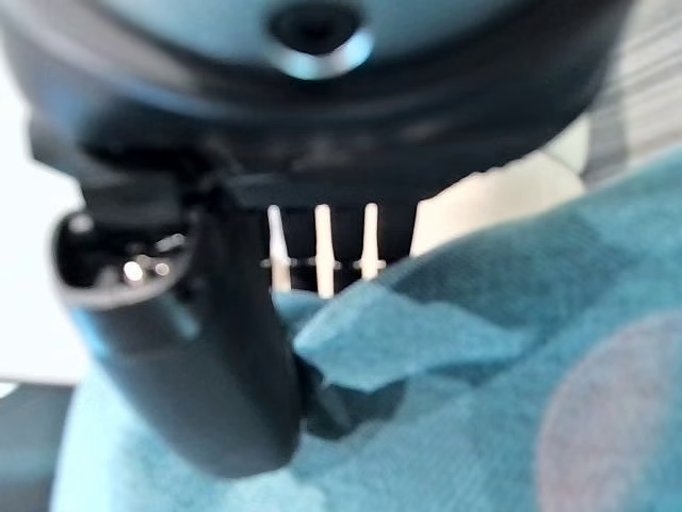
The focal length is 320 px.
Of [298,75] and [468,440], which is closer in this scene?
[298,75]

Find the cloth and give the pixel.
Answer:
(426,331)

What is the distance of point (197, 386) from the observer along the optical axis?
76 millimetres

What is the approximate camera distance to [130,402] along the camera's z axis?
0.252 ft

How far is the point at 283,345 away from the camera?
91 mm

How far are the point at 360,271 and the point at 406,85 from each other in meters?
0.10

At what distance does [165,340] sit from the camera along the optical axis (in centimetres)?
6.6

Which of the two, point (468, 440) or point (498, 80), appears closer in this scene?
point (498, 80)

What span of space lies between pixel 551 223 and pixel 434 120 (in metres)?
0.06

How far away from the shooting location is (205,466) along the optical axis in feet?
0.31

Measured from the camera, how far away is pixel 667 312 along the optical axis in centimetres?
7.9

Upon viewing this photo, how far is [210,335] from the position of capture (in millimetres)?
69

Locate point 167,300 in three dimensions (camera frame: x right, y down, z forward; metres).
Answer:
(-0.033, 0.006, 0.061)

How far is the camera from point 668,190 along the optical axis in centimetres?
8.2

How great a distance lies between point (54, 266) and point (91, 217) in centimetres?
1.2

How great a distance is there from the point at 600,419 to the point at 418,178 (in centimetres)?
7.2

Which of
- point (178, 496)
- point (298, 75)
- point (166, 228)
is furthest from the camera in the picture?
point (178, 496)

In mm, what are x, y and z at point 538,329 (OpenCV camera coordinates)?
(54, 17, 88)
